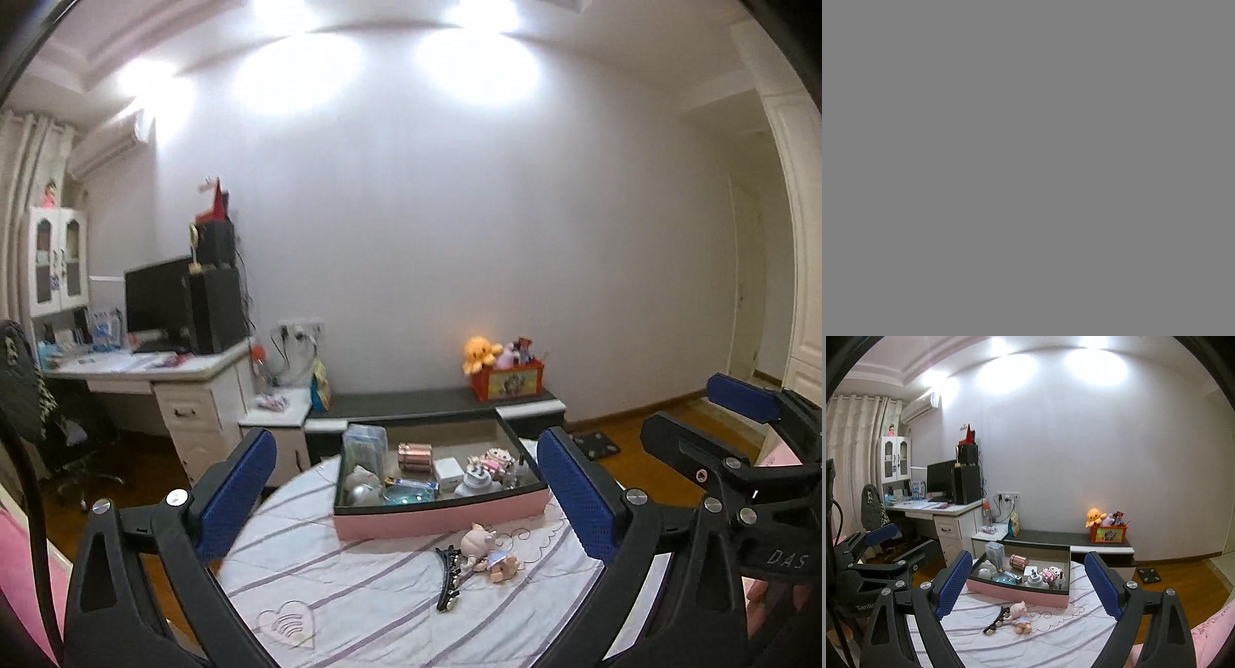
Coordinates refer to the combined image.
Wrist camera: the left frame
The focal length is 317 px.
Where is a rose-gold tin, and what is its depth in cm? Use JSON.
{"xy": [415, 456], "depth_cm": 45.3}
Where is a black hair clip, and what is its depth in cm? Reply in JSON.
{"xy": [448, 578], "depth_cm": 25.9}
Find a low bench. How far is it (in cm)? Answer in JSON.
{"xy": [437, 401], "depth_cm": 144.1}
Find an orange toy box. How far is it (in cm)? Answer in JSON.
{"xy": [509, 378], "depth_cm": 137.7}
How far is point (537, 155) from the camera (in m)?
1.376
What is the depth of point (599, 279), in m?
1.531
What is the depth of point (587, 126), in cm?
134.2
